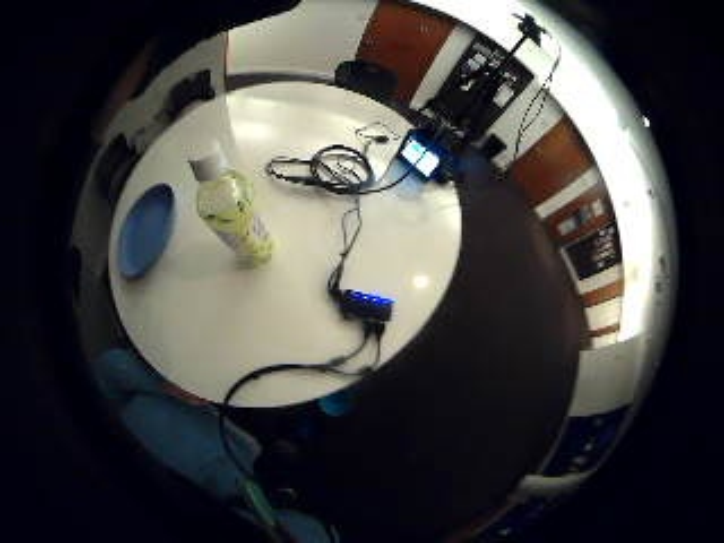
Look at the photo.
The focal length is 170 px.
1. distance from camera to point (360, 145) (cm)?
44.4 centimetres.
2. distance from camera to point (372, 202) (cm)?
37.6 centimetres.
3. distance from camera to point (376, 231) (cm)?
35.2 centimetres.
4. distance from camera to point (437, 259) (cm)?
36.7 centimetres.
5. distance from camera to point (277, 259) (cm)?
28.0 centimetres.
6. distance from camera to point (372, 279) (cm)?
31.4 centimetres.
